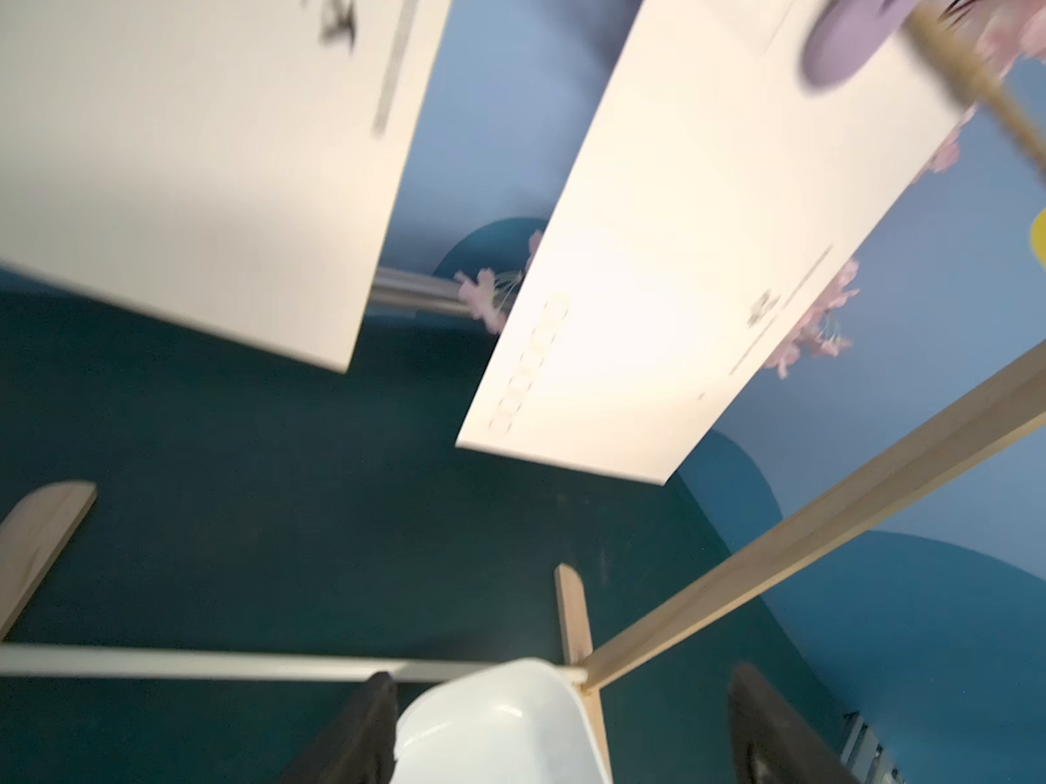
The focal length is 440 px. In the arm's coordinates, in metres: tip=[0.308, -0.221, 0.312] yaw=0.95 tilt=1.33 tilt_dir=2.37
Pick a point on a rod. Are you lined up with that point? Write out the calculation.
Rod: pixel (208, 662)
Going straight down, the gripper lands: below the image
Gap right in the image ≈ -0.087 m
Gap up in the image ≈ 0.067 m
Image right, in the arm's axes = (cos(yaw), sin(yaw)) = (cos(0.95), sin(0.95)) = (0.582, 0.813)
Image up, in the arm's axes = (-sin(yaw), cos(yaw)) = (-0.813, 0.582)
Move = gap right × image right + gap up × image up = -0.087 × (0.582, 0.813) + 0.067 × (-0.813, 0.582) = (-0.105, -0.032) m
Goal = tip + move = (0.308, -0.221) + (-0.105, -0.032) = (0.203, -0.253) m
Distance to move = √((-0.105)² + (-0.032)²) = 0.110 m
Lined up (within 0.02 m)? 0.110 ≥ 0.02, so no
